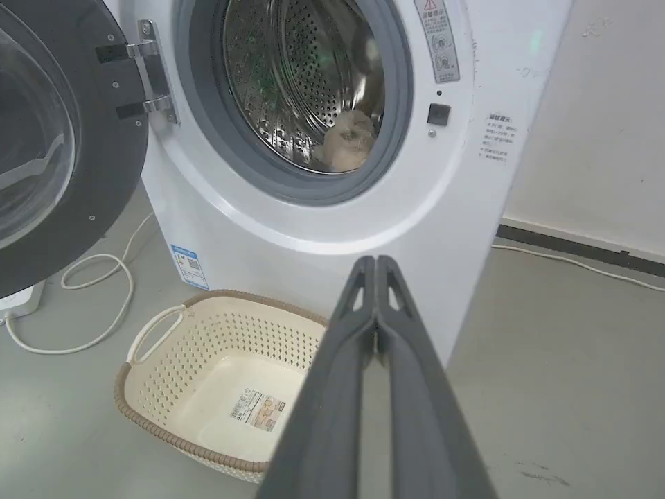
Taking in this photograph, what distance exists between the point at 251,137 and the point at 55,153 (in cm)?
27.2

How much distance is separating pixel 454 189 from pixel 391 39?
0.18 metres

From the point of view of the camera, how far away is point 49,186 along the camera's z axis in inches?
16.13

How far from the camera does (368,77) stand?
2.463 ft

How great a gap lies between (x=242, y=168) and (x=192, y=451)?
15.72 inches

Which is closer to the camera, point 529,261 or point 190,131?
point 190,131

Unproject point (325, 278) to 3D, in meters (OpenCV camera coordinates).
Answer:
(-0.013, 0.050, 0.589)

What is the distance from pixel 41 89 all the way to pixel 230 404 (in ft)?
1.71

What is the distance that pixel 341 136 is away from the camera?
1.963ft

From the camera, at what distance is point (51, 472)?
54.4cm

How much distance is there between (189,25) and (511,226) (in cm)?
88.6

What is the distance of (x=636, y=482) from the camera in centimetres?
47.6

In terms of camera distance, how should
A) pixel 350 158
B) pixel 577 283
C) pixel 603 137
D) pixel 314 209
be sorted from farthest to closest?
1. pixel 577 283
2. pixel 603 137
3. pixel 350 158
4. pixel 314 209

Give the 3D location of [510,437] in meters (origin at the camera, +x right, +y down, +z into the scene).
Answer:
(0.306, 0.326, 0.552)

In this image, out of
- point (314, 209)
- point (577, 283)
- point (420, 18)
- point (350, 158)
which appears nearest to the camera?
point (420, 18)

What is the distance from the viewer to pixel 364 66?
2.434 feet

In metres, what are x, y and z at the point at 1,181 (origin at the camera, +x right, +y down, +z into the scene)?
(-0.352, -0.072, 0.378)

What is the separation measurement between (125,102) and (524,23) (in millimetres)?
504

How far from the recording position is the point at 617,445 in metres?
0.52

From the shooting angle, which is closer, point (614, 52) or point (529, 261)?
point (614, 52)

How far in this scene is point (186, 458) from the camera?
553 millimetres

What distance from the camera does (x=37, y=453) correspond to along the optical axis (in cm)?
56.7

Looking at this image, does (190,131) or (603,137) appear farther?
(603,137)
